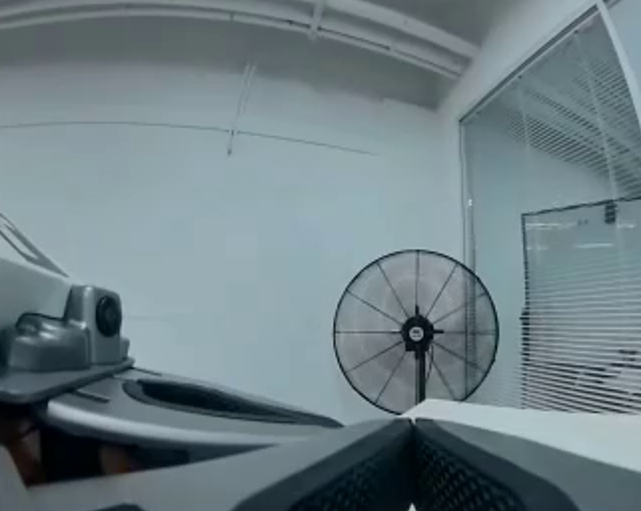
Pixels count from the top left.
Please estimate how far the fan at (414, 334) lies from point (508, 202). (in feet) 2.6ft
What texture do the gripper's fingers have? Their dark inner surfaces have a bumpy, grid-like texture.
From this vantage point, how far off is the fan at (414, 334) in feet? 4.4ft
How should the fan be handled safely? Switch it off before moving it, and keep fingers and grippers out of the wire guard.
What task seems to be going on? No clear task is visible; the gripper looks empty.
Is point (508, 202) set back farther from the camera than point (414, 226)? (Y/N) N
